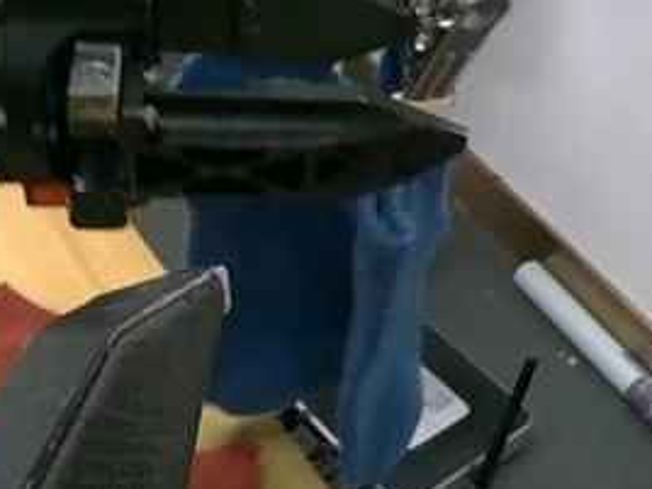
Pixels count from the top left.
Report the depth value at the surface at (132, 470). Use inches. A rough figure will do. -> Around 3 inches.
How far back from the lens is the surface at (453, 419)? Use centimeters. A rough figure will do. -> Looks like 115 centimeters.
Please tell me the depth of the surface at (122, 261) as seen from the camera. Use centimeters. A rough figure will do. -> The surface at (122, 261) sits about 49 centimeters away.
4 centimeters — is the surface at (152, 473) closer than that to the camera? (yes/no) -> No
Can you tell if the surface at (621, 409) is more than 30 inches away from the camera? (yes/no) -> Yes
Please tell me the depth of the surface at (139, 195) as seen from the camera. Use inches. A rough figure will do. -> Close to 9 inches.
